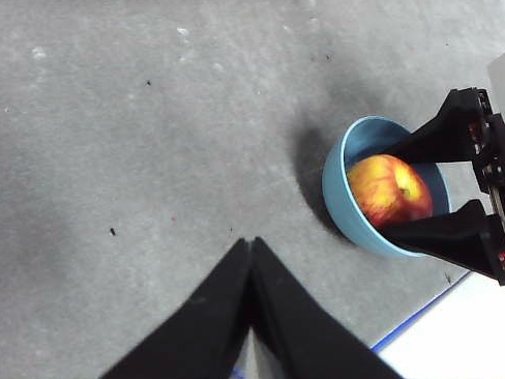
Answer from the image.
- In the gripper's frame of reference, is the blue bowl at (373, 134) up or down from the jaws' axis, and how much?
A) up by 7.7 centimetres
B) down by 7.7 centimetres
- B) down by 7.7 centimetres
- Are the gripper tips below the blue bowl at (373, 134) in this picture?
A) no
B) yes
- B) yes
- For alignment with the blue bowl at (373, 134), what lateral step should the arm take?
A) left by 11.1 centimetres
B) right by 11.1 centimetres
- B) right by 11.1 centimetres
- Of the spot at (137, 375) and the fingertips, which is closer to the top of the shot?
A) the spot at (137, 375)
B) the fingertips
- B) the fingertips
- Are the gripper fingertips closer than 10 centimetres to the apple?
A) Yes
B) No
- B) No
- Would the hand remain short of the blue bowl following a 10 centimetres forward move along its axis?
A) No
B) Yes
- B) Yes
